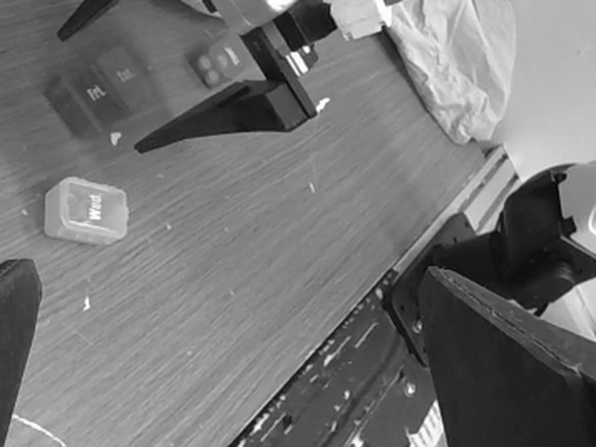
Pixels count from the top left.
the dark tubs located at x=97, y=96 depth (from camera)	14.2in
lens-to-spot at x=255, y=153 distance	19.2in
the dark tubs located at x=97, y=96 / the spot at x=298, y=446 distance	9.9in
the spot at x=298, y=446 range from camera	16.8in
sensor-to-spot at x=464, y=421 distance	5.0in
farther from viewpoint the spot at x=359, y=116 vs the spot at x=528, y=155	the spot at x=528, y=155
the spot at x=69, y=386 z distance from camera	12.6in
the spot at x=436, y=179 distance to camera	27.6in
